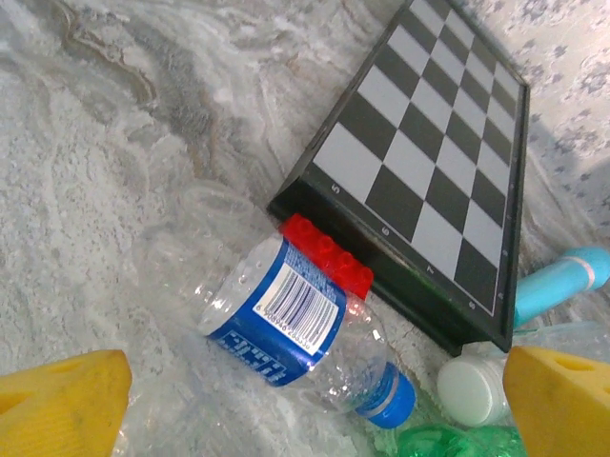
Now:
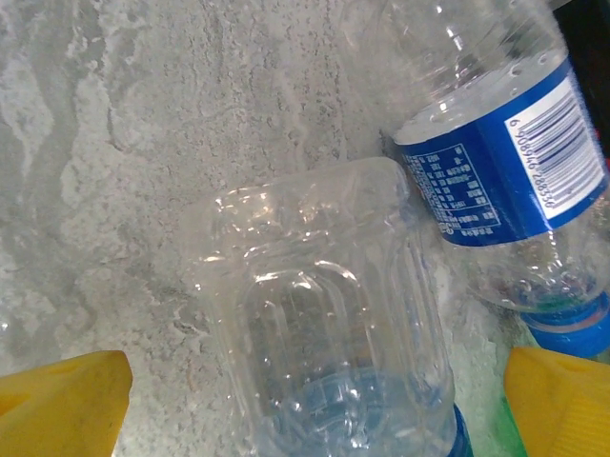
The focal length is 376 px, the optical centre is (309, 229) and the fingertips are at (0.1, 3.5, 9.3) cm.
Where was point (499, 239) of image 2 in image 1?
[292, 377]
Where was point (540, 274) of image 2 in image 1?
[331, 388]
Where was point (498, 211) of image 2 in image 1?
[280, 362]
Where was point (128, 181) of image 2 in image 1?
out of view
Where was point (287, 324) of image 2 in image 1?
out of view
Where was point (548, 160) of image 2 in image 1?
[293, 319]
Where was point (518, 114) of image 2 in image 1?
[259, 301]
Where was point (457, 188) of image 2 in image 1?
[247, 355]
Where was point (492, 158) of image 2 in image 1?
[256, 332]
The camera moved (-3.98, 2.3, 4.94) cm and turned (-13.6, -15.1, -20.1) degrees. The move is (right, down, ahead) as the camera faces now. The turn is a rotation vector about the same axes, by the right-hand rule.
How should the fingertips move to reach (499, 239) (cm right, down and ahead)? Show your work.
Same point in image 1: (292, 377)
Lens distortion: small
With the camera's turn undone = (292, 377) rotated by (13.6, 15.1, 20.1) degrees = (356, 286)
Parallax in x = 356 − 499 = -143 px
Pixels from centre = 356 − 309 = 47 px
Depth = (focal length × move right − pixels from centre × move ahead) / parallax = (376 × (-3.98) − 47 × 4.94) / (-143) = (-1496.48 − 232.18) / (-143) = -1728.66 / (-143) = 12.1 cm
Right of the camera = (x − centre x) × depth / focal length = (499 − 309) × 12.1 / 376 = 6.1 cm
Down from the camera = (y − centre y) × depth / focal length = (239 − 229) × 12.1 / 376 = 0.3 cm
Offset = (right, down, depth) − fingertips = (6.1, 0.3, 12.1) − (0.1, 3.5, 9.3) = (6.0, -3.2, 2.8) cm
Between the fingers? no
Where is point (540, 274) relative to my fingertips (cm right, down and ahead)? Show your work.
Same point in image 1: (331, 388)
Lens distortion: small
With the camera's turn undone = (331, 388) rotated by (13.6, 15.1, 20.1) degrees = (387, 310)
Parallax in x = 387 − 540 = -153 px
Pixels from centre = 387 − 309 = 78 px
Depth = (focal length × move right − pixels from centre × move ahead) / parallax = (376 × (-3.98) − 78 × 4.94) / (-153) = (-1496.48 − 385.32) / (-153) = -1881.8 / (-153) = 12.3 cm
Right of the camera = (x − centre x) × depth / focal length = (540 − 309) × 12.3 / 376 = 7.6 cm
Down from the camera = (y − centre y) × depth / focal length = (274 − 229) × 12.3 / 376 = 1.5 cm
Offset = (right, down, depth) − fingertips = (7.6, 1.5, 12.3) − (0.1, 3.5, 9.3) = (7.5, -2.0, 3.0) cm
Between the fingers? no
